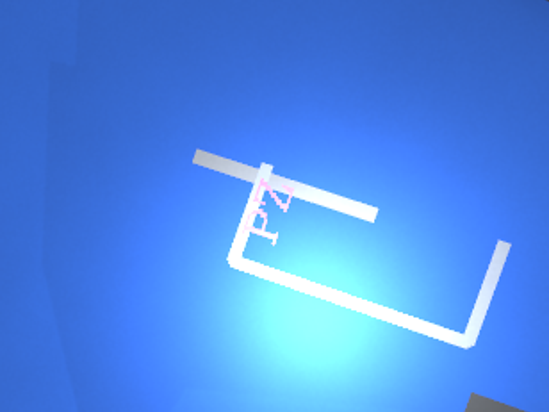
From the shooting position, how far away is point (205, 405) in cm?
14.1

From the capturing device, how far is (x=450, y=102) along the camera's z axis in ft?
0.488

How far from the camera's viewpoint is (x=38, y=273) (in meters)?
0.146

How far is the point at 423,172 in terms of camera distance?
0.482 feet

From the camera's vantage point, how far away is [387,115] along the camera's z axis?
5.85 inches
